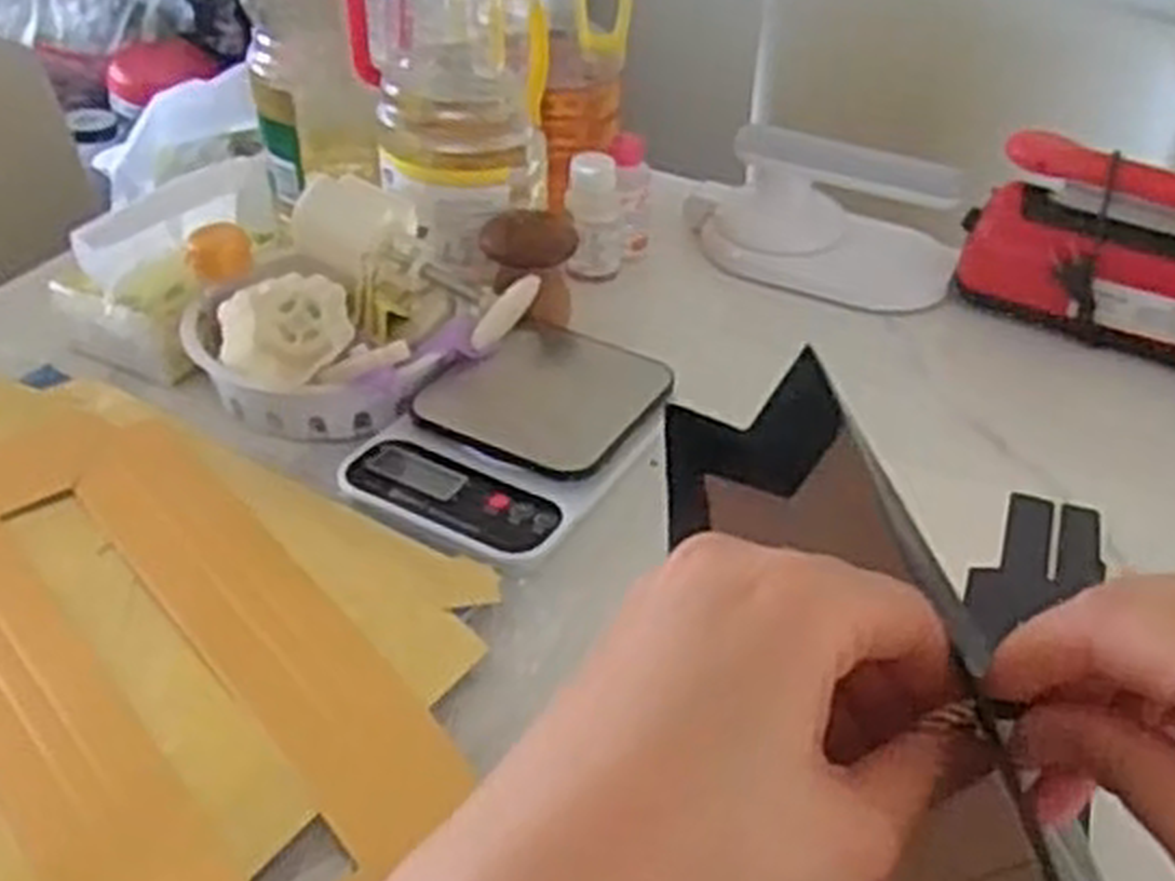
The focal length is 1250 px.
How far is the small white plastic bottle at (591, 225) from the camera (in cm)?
87.9
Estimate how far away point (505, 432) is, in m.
0.725
